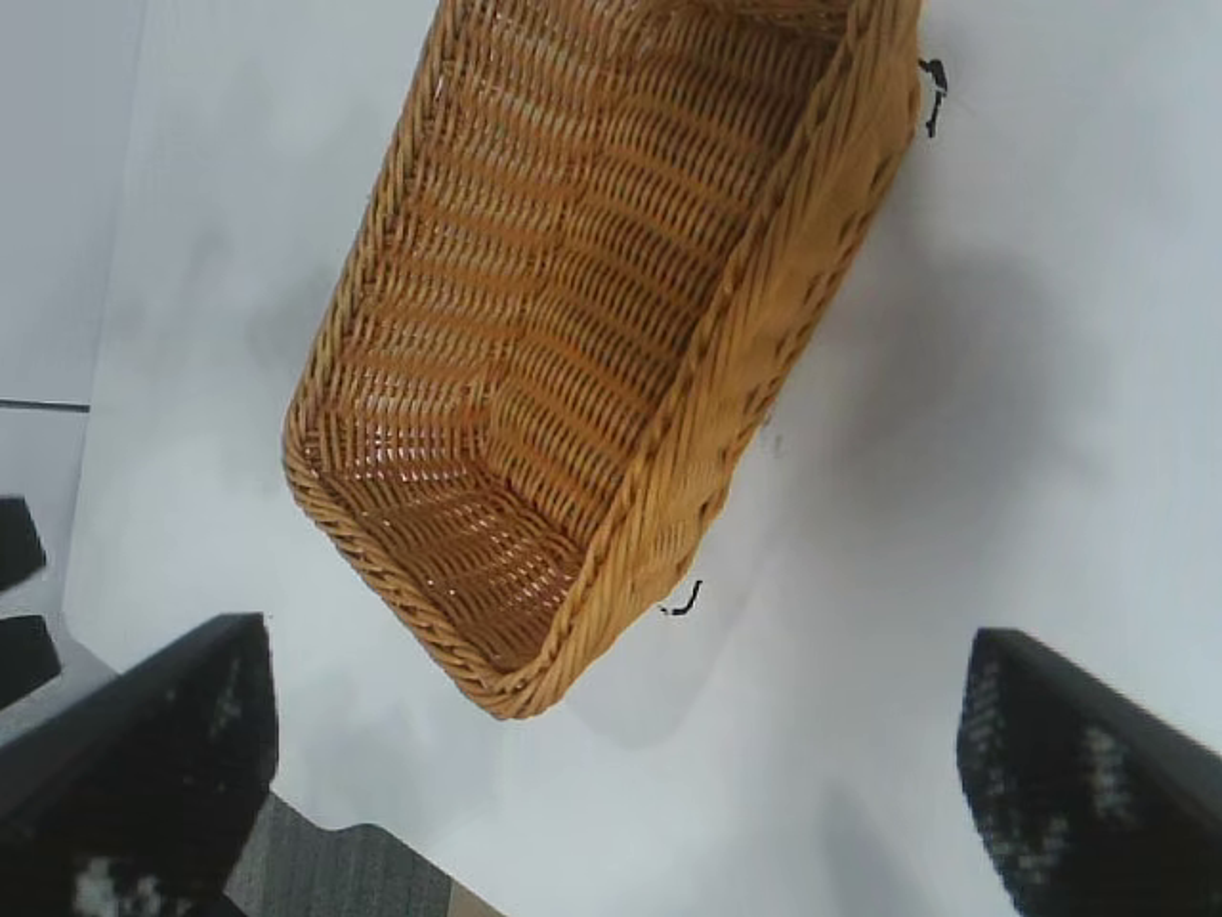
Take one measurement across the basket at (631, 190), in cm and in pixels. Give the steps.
Actual span: about 17.2 cm
Edges: (362, 229), (779, 385)
Span in pixels = sqrt((779 - 362)^2 + (385 - 229)^2) = 445 px
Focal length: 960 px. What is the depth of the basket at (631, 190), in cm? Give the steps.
Distance from the camera = focal length * actual span / span in pixels = 960 * 17.2 / 445 = 37.1 cm
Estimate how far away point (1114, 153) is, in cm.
29.5
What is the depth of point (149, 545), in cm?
66.2
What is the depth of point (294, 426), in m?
0.387
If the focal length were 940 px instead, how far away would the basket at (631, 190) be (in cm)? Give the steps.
Distance from the camera = focal length * actual span / span in pixels = 940 * 17.2 / 445 = 36.3 cm
